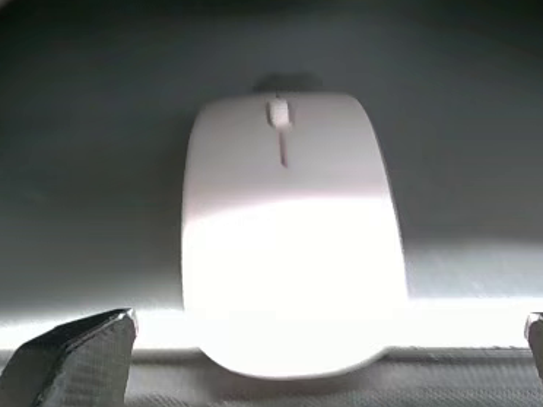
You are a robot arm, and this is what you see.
1. the mouse @ <291, 228> broader than 0.8 inches
yes
